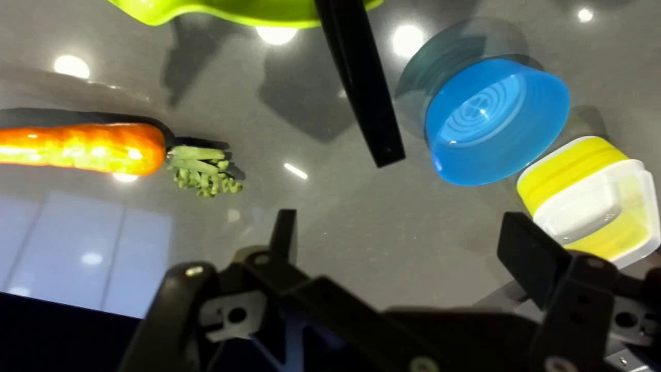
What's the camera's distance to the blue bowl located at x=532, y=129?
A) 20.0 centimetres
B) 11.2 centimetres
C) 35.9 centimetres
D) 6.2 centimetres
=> C) 35.9 centimetres
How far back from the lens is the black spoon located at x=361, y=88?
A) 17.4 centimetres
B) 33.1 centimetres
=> A) 17.4 centimetres
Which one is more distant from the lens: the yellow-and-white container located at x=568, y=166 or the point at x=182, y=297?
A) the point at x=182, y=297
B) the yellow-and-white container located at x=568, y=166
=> B) the yellow-and-white container located at x=568, y=166
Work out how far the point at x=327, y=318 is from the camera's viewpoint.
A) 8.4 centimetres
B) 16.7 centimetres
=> A) 8.4 centimetres
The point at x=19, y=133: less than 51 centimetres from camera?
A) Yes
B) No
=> A) Yes
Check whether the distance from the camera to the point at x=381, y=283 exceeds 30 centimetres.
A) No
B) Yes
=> B) Yes
